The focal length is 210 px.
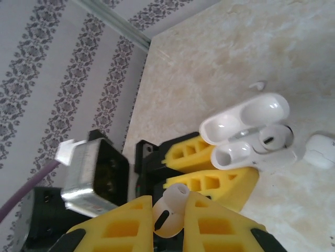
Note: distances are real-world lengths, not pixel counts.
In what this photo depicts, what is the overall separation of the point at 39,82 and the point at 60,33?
0.174 meters

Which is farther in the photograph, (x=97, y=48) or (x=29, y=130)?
(x=97, y=48)

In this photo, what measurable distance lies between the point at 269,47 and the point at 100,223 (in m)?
0.474

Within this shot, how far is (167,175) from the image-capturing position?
6.97 inches

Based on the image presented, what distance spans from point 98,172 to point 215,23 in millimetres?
576

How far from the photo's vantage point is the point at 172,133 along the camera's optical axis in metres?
0.562

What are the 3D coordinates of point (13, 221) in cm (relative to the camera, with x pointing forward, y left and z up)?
(55.2, 41.7, -25.3)

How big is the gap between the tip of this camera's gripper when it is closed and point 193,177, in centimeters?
6.3

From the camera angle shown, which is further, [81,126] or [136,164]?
[81,126]

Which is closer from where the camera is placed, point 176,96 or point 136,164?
point 136,164

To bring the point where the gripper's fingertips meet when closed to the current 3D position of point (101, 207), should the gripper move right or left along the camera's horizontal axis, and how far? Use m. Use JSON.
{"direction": "left", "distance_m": 0.043}

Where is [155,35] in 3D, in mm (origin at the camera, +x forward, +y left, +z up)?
(801, 47, 362)

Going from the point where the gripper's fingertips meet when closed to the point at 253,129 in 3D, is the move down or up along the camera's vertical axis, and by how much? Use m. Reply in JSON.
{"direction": "up", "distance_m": 0.035}

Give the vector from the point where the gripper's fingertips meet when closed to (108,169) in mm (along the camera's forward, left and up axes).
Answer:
(45, 41, 8)

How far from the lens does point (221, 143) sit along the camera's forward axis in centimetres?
15.0

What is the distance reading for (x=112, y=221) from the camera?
70mm

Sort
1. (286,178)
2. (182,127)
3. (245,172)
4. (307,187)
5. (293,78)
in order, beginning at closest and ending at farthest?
(245,172) < (307,187) < (286,178) < (293,78) < (182,127)

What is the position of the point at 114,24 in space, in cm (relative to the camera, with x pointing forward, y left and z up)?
(76.3, 19.7, 38.6)

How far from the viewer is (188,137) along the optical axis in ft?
0.579

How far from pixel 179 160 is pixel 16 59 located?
626 mm

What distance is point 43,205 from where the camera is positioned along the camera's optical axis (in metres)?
0.179

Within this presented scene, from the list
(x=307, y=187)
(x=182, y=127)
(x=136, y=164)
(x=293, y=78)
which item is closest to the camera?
(x=136, y=164)

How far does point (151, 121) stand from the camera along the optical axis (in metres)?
0.648

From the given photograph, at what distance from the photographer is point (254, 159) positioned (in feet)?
0.432

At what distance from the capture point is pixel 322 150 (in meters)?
0.292

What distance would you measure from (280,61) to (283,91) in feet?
0.220
